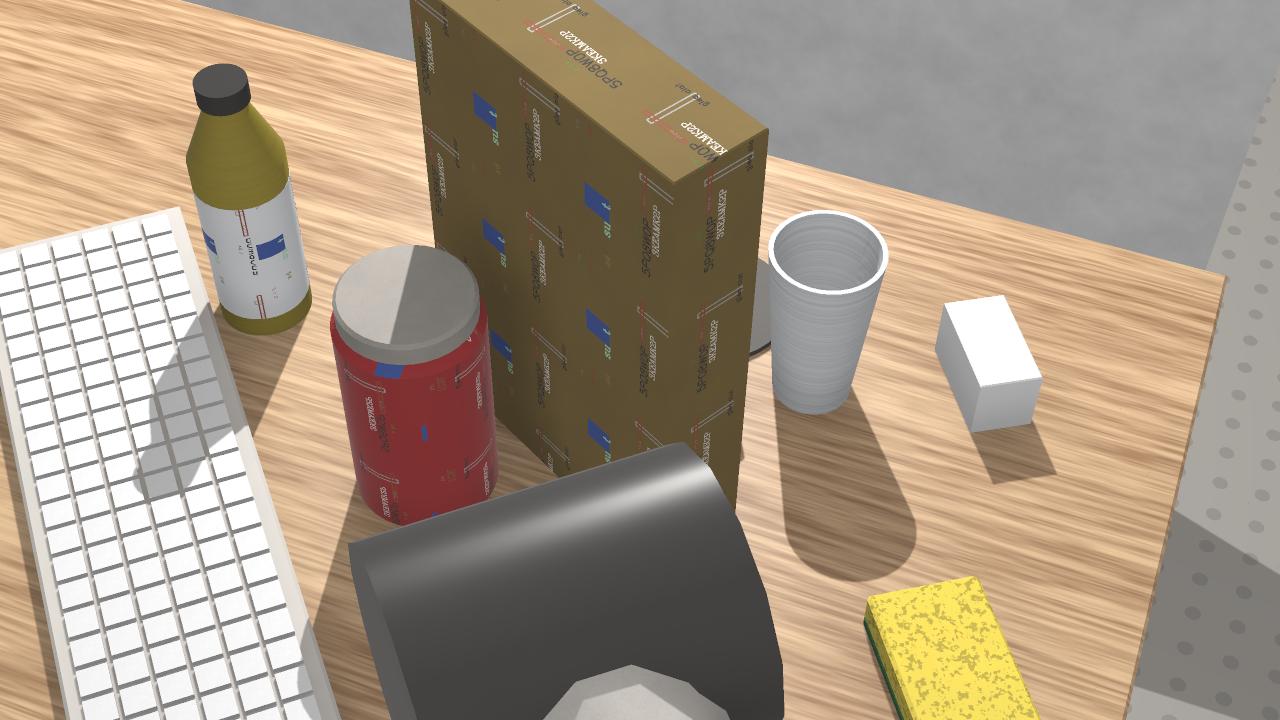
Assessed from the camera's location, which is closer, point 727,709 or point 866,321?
point 727,709

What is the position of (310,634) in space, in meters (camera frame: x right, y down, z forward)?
(-0.173, 0.145, 0.926)

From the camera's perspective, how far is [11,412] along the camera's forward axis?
1.024 meters

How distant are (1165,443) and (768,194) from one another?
1.012 ft

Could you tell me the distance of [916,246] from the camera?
3.757ft

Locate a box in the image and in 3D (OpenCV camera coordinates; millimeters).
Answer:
(595, 227), at (-21, -62, 828)

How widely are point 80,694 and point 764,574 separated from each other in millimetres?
366

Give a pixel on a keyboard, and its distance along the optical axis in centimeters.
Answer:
[147, 487], 98.5 centimeters

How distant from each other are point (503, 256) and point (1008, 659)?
336 mm

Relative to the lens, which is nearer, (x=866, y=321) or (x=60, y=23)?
(x=866, y=321)

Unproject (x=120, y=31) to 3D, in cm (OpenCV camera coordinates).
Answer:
(-37.9, -24.0, 128.4)

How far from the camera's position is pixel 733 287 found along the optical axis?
2.755 ft

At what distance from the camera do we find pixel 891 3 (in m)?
1.516

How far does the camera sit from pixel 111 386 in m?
1.034

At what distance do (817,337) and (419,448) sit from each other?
23.2 cm

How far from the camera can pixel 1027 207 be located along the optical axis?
162.0 cm

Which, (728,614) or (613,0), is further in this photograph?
(613,0)

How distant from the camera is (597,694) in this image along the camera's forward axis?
1.590ft

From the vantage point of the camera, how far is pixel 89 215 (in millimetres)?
1155
